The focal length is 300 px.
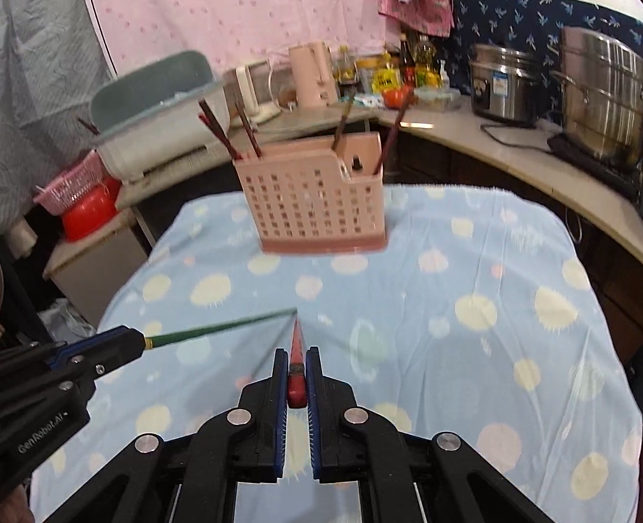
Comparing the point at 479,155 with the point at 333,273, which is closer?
the point at 333,273

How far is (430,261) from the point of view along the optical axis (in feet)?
1.23

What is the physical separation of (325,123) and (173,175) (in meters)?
0.43

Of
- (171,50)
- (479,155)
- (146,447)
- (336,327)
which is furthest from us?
(171,50)

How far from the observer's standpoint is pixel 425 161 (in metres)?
0.92

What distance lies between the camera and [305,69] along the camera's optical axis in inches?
34.71

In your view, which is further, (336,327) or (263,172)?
(263,172)

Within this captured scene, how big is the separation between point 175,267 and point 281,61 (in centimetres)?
92.5

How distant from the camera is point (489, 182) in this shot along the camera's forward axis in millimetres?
677

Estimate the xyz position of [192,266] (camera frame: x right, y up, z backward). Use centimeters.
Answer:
(-20.3, -0.6, -44.4)

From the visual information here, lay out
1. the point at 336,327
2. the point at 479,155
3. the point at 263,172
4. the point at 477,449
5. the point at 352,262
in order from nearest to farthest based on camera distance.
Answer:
1. the point at 477,449
2. the point at 336,327
3. the point at 263,172
4. the point at 352,262
5. the point at 479,155

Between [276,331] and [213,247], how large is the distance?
21.7cm

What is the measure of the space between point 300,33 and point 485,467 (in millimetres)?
1277

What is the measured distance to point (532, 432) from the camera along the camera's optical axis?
185mm

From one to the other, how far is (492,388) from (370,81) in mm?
1131

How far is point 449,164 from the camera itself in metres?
0.82

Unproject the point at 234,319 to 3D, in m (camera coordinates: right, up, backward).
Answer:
(-0.107, -0.070, -0.352)

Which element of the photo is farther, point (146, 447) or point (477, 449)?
point (477, 449)

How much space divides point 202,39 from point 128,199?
0.62 meters

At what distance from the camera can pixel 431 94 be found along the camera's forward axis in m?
0.83

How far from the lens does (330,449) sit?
0.225ft

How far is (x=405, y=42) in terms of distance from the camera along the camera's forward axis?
96.9 centimetres

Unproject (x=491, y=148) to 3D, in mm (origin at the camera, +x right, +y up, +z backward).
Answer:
(414, 280, -602)
